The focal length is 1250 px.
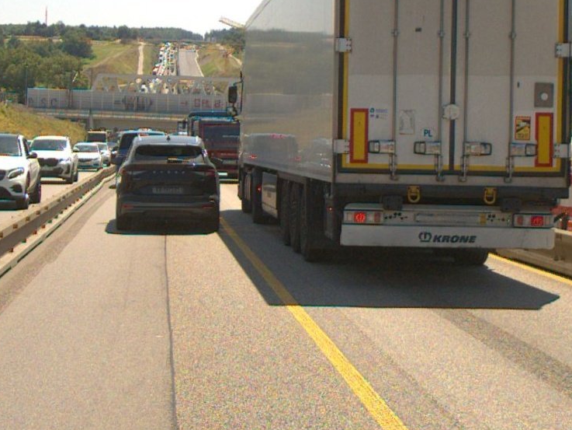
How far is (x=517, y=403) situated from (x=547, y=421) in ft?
1.58

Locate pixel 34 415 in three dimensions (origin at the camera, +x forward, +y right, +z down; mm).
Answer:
(6967, -1402, 1063)

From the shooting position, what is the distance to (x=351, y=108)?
42.6 ft

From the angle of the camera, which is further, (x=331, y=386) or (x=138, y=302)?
(x=138, y=302)

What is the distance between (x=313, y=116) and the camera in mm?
15560

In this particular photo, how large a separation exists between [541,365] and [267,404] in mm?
2478

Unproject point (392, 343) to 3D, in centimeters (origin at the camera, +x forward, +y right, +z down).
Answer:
(992, 82, 94)

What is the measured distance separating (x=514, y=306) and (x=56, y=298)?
14.5 feet

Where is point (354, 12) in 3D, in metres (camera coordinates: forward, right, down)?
(13.14, 0.72, -2.01)

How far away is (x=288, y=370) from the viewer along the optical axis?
8.60 metres

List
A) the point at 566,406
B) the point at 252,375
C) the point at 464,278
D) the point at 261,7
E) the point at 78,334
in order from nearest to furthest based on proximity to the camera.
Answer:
the point at 566,406 → the point at 252,375 → the point at 78,334 → the point at 464,278 → the point at 261,7

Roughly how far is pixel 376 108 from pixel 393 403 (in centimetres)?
602

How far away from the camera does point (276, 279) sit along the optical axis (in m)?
14.2

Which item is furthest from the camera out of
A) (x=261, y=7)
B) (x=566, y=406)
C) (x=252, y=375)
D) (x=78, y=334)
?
(x=261, y=7)

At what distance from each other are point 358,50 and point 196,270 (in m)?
3.44

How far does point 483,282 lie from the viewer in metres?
14.5

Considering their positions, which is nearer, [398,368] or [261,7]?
[398,368]

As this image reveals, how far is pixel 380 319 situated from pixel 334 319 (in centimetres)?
44

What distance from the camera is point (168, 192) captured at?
20.6 meters

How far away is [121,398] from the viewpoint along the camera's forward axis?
755 cm

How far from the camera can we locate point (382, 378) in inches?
331

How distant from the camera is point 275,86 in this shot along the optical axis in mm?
20446

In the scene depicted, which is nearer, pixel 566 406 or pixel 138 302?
pixel 566 406
